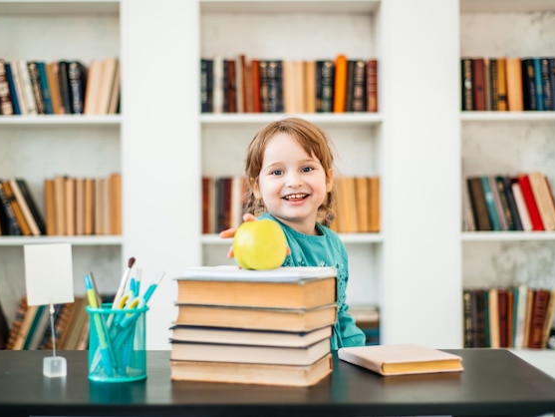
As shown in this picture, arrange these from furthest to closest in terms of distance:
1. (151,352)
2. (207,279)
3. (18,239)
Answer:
(18,239) > (151,352) > (207,279)

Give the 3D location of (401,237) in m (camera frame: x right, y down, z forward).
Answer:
(0.52, 0.12, 3.08)

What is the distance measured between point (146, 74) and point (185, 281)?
2115 mm

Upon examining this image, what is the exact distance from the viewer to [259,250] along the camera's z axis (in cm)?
114

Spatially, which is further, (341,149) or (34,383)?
(341,149)

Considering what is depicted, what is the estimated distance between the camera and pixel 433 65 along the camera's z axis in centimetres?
309

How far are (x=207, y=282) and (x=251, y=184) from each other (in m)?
0.67

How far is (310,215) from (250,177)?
19 cm

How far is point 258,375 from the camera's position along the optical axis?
1074mm

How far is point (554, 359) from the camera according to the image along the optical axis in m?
3.08

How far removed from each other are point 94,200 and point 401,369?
2.25 m

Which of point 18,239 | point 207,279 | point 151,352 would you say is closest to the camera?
point 207,279

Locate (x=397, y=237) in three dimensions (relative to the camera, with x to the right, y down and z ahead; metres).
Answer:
(0.51, 0.12, 3.08)

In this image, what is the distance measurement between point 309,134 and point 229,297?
62 centimetres

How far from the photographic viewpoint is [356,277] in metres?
3.41

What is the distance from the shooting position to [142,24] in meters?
3.06

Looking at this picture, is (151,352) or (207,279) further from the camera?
(151,352)

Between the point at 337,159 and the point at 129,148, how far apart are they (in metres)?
0.94

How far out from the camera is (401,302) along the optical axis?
3.09m

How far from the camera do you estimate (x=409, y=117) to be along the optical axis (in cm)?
309

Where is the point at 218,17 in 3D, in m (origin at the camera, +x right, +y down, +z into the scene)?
(-0.28, -0.89, 3.38)

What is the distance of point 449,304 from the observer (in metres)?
3.09

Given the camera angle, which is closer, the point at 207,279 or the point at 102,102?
the point at 207,279
